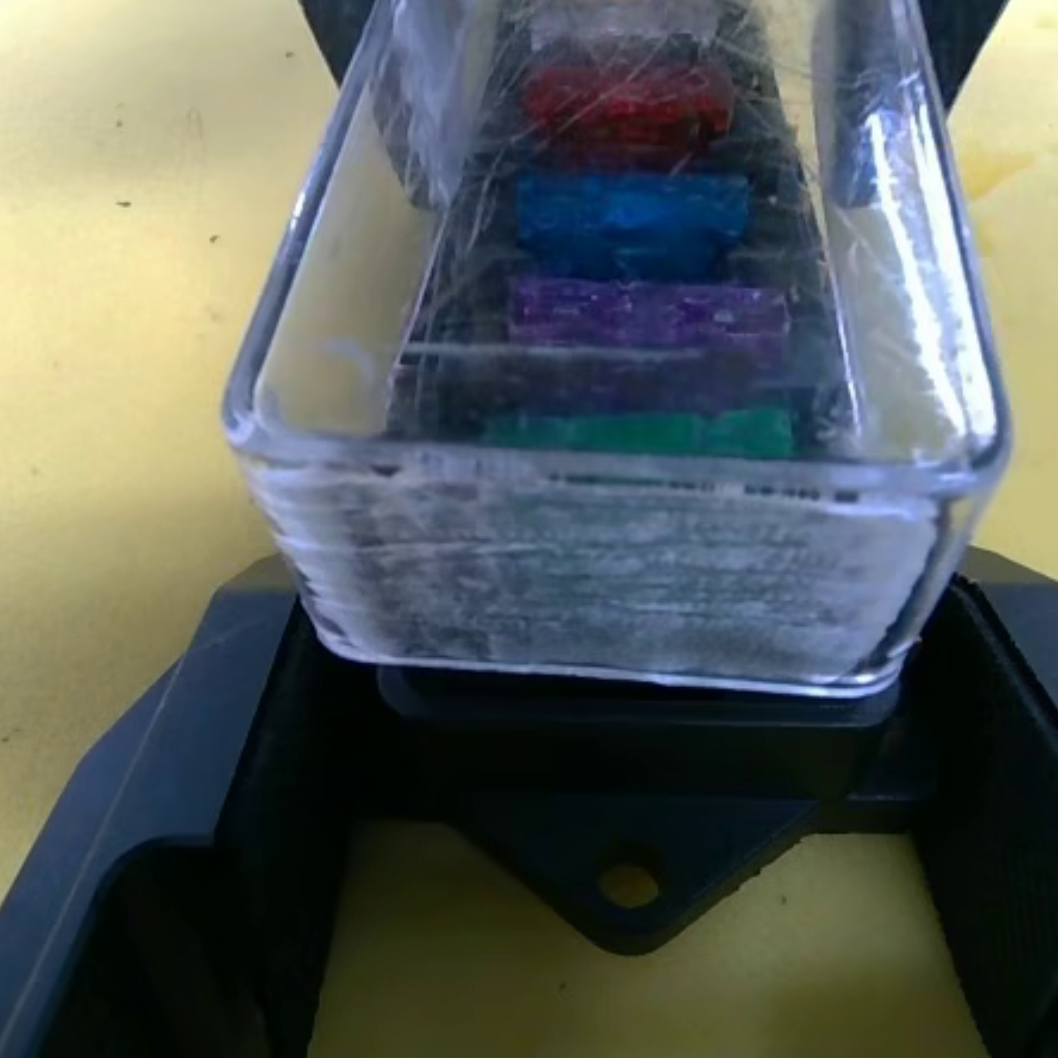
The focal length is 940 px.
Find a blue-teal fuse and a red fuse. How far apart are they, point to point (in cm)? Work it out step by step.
Blue-teal fuse: pixel (627, 225), depth: about 8.8 cm
Red fuse: pixel (661, 106), depth: about 9.5 cm
Offset across the image: about 1.5 cm
Depth offset = 9.5 - 8.8 = 0.7 cm
Total distance = sqrt(offset across the image^2 + depth offset^2) = sqrt(1.5^2 + 0.7^2) = 1.7 cm
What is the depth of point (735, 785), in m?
0.072
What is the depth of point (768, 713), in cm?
6.5
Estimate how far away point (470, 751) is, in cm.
6.9
